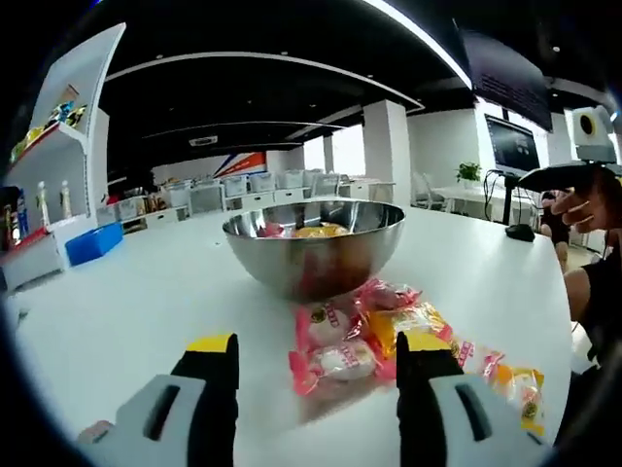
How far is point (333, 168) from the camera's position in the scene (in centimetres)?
590.8

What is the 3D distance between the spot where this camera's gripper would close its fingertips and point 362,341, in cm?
4.5

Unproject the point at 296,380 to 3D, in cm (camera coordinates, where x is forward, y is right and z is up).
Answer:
(10.1, -1.3, -8.7)

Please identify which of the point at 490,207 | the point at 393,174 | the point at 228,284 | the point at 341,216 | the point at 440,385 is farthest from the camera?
the point at 393,174

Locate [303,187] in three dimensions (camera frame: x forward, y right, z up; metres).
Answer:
(2.644, -0.194, 0.653)

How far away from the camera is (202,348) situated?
0.079 metres

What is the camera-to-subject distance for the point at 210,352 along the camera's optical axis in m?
0.077

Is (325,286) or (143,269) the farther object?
(143,269)

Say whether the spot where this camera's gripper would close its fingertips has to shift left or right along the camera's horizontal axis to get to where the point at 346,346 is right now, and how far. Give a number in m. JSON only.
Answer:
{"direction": "right", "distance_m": 0.022}

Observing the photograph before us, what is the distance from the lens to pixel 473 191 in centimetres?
171.4

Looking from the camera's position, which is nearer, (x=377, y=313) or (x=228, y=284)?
(x=377, y=313)

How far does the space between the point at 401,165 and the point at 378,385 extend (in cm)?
450.3

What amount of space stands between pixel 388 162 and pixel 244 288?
4.241 metres

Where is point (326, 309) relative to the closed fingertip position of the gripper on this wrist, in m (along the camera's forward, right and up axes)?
(0.042, 0.009, -0.011)

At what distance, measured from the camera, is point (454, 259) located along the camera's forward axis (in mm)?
278

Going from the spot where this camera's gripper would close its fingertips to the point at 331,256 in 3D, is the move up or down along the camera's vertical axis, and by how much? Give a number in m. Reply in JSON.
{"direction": "up", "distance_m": 0.037}

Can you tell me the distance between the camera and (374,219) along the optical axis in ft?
0.866

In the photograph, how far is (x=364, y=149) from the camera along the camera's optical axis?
14.127 feet

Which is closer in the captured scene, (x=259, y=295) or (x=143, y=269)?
(x=259, y=295)

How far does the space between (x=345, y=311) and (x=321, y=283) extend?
0.033m

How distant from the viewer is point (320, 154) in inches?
235.91

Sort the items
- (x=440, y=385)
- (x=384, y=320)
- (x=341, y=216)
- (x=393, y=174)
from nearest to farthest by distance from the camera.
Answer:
(x=440, y=385), (x=384, y=320), (x=341, y=216), (x=393, y=174)

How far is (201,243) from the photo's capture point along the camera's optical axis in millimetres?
455

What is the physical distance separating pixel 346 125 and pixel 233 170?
14.118 feet

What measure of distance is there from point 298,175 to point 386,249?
255.9cm

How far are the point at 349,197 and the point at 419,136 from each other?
9.825 feet

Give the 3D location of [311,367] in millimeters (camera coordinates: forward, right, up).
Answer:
(111, -4, -82)
